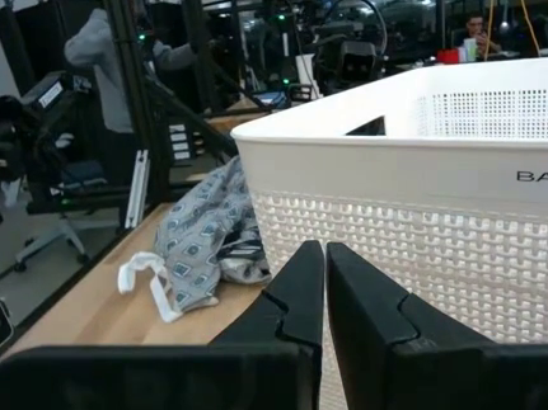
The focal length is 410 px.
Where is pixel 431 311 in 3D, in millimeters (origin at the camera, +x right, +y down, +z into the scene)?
(26, 18, 68)

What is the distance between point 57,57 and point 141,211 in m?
2.020

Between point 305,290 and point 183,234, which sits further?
point 183,234

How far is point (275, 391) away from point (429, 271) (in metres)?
0.161

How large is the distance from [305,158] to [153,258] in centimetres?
36.8

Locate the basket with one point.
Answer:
(499, 208)

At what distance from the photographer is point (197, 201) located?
549 millimetres

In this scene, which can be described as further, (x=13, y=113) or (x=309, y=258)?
(x=13, y=113)

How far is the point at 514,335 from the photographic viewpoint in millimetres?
176

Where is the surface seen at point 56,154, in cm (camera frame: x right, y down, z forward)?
(-42.5, -10.0, 82.6)

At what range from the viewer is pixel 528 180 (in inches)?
5.76

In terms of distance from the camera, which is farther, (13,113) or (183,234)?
(13,113)

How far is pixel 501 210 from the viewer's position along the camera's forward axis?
0.505ft

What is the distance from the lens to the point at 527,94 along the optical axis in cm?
35.2

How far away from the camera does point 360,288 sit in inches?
3.06

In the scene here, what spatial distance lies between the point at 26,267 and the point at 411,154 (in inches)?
101.26

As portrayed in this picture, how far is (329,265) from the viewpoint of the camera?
0.093m

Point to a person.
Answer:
[111,43]

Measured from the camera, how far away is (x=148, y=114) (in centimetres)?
73.6
